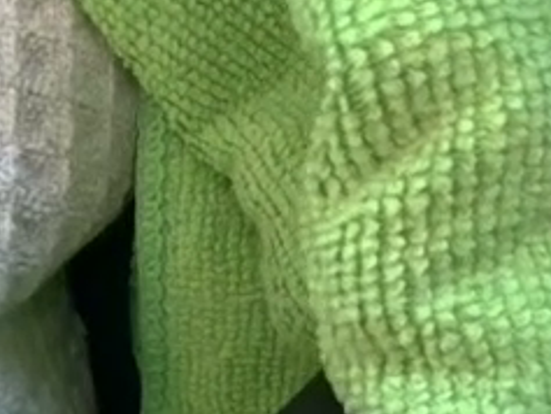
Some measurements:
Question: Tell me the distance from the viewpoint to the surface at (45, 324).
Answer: around 11.2 cm

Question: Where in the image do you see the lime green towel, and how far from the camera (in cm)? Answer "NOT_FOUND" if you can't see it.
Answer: (480, 168), 7.0 cm

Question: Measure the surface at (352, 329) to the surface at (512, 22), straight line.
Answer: around 3.4 cm

